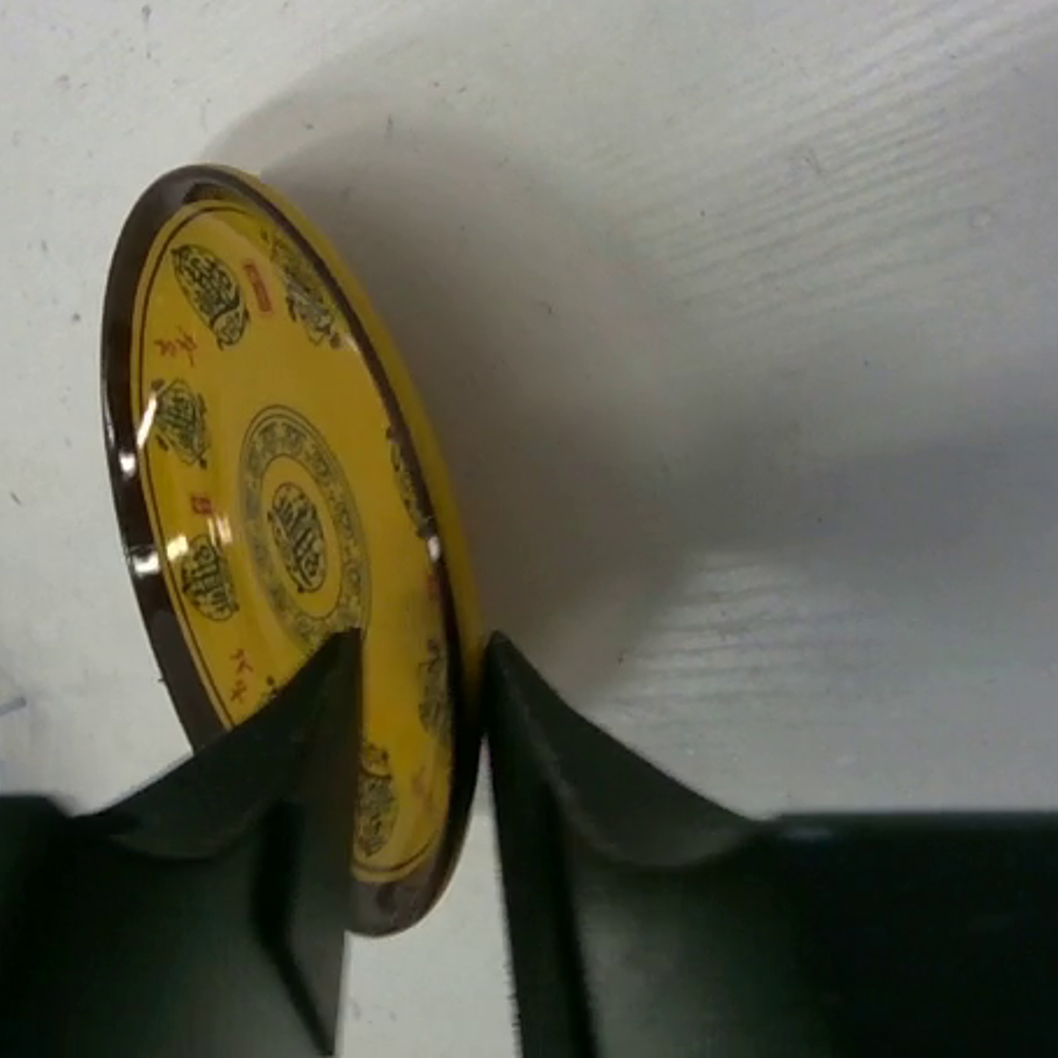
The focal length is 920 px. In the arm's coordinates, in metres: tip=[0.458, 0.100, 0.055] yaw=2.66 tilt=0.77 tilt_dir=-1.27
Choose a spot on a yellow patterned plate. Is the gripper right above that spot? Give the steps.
Yellow patterned plate: at (282, 489)
Going straight down, the gripper lands at: (535, 546)
Offset right in the picture ≈ -0.053 m
Offset up in the picture ≈ 0.006 m
Picture right, in the arm's axes = (cos(yaw), sin(yaw)) = (cos(2.66), sin(2.66)) = (-0.886, 0.463)
Picture up, in the arm's axes = (-sin(yaw), cos(yaw)) = (-0.463, -0.886)
Move = offset right · picture right + offset up · picture up = -0.053 · (-0.886, 0.463) + 0.006 · (-0.463, -0.886) = (0.044, -0.030) m
Goal = tip + move = (0.458, 0.100) + (0.044, -0.030) = (0.502, 0.070) m
Distance to move = √(0.044² + (-0.030)²) = 0.053 m
Lined up (within 0.02 m)? 0.053 ≥ 0.02, so no
